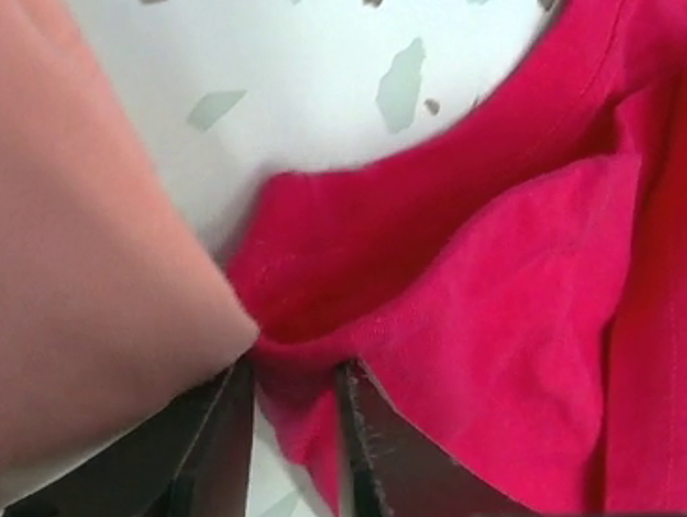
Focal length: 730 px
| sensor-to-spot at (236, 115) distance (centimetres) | 15 |
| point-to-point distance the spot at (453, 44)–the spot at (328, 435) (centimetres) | 10 |
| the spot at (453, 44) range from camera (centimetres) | 18 |
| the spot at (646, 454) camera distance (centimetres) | 23 |
